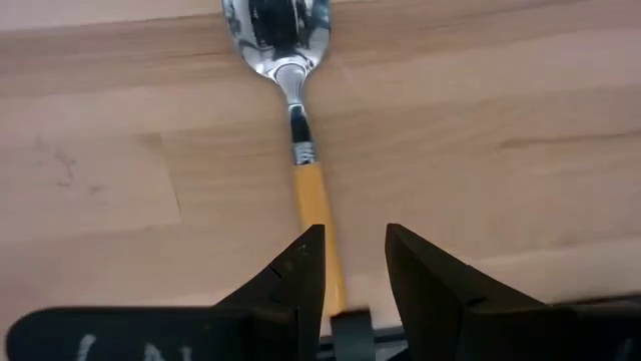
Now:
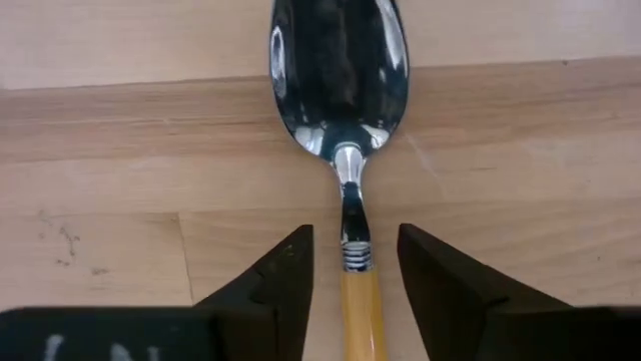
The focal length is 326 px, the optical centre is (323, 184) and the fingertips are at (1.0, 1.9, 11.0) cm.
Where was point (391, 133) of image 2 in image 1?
[321, 55]
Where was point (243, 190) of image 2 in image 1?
[211, 110]
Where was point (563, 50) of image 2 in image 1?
out of view
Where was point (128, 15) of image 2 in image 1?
out of view
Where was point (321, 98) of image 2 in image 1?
[265, 27]
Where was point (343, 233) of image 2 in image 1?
[290, 135]
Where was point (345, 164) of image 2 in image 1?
[288, 83]
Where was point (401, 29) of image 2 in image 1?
out of view
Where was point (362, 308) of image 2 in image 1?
[311, 198]
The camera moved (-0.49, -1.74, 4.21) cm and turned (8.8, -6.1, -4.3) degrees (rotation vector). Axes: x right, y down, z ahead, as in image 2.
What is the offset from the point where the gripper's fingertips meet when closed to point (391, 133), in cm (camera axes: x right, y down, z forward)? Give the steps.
In image 1: (321, 55)
Lens distortion: small
With the camera's turn undone = (321, 55) rotated by (-8.8, 6.1, 4.3) degrees = (363, 111)
Parallax in x = 363 − 391 = -28 px
Pixels from centre = 363 − 323 = 40 px
Depth = (focal length × move right − pixels from centre × move ahead) / parallax = (326 × (-0.49) − 40 × 4.21) / (-28) = (-159.74 − 168.4) / (-28) = -328.14 / (-28) = 11.7 cm
Right of the camera = (x − centre x) × depth / focal length = (391 − 323) × 11.7 / 326 = 2.4 cm
Down from the camera = (y − centre y) × depth / focal length = (133 − 184) × 11.7 / 326 = -1.8 cm
Offset = (right, down, depth) − fingertips = (2.4, -1.8, 11.7) − (1.0, 1.9, 11.0) = (1.4, -3.7, 0.7) cm
Is that point where the fingertips would close? no
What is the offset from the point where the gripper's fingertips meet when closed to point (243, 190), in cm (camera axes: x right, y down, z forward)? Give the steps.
In image 1: (211, 110)
Lens distortion: small
With the camera's turn undone = (211, 110) rotated by (-8.8, 6.1, 4.3) degrees = (254, 156)
Parallax in y = 156 − 190 = -34 px
Pixels from centre = 156 − 184 = -28 px
Depth = (focal length × move down − pixels from centre × move ahead) / parallax = (326 × (-1.74) − (-28) × 4.21) / (-34) = (-567.24 − (-117.88)) / (-34) = -449.36 / (-34) = 13.2 cm
Right of the camera = (x − centre x) × depth / focal length = (243 − 323) × 13.2 / 326 = -3.2 cm
Down from the camera = (y − centre y) × depth / focal length = (190 − 184) × 13.2 / 326 = 0.2 cm
Offset = (right, down, depth) − fingertips = (-3.2, 0.2, 13.2) − (1.0, 1.9, 11.0) = (-4.2, -1.7, 2.2) cm
Is that point where the fingertips would close? no
